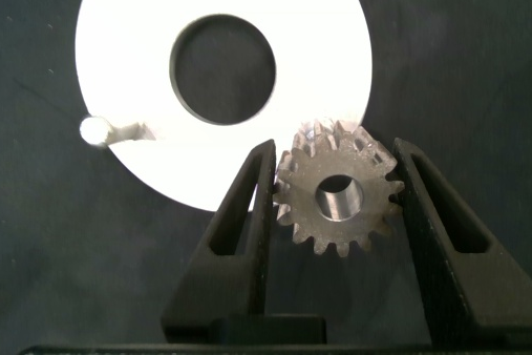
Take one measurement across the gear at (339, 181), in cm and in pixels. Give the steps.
Actual span ≈ 3.6 cm
Edges: (332, 242), (346, 131)
Span in pixels = √((346 − 332)² + (242 − 131)²) = 112 px
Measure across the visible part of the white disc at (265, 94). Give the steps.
Actual span ≈ 13.7 cm
Edges: (83, 94), (368, 94)
Span in pixels = 368 − 83 = 285 px
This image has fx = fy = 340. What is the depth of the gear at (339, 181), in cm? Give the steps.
Distance = focal length × actual span / span in pixels = 340 × 3.6 / 112 = 10.9 cm
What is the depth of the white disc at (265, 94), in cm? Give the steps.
Distance = focal length × actual span / span in pixels = 340 × 13.7 / 285 = 16.3 cm
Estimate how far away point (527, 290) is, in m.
0.067
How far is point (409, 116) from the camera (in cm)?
16.6
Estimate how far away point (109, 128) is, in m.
0.139
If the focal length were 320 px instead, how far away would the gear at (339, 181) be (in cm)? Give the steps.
Distance = focal length × actual span / span in pixels = 320 × 3.6 / 112 = 10.3 cm
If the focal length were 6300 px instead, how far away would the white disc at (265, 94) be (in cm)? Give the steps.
Distance = focal length × actual span / span in pixels = 6300 × 13.7 / 285 = 302.8 cm
